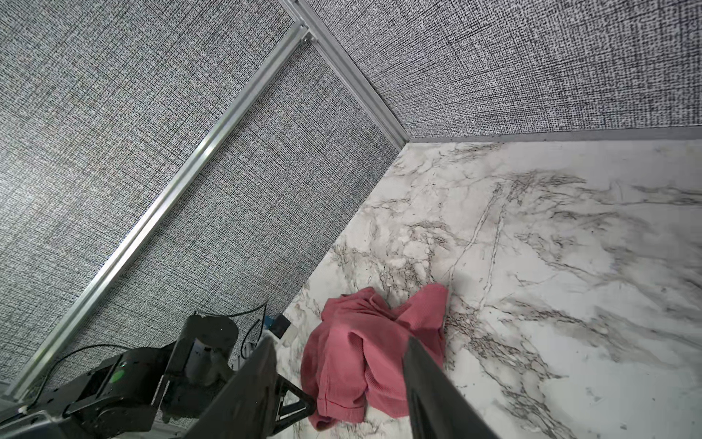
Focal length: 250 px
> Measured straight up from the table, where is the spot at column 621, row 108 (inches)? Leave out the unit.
0.9
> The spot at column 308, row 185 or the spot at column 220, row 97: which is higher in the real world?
spot at column 220, row 97
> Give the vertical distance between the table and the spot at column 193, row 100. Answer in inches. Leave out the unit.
18.0
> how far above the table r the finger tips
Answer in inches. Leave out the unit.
10.4
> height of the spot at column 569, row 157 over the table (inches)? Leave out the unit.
0.0
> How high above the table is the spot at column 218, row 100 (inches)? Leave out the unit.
16.6
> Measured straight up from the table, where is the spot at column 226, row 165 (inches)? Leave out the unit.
12.8
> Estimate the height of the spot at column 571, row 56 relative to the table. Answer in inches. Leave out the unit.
4.3
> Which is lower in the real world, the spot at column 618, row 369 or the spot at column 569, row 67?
spot at column 618, row 369
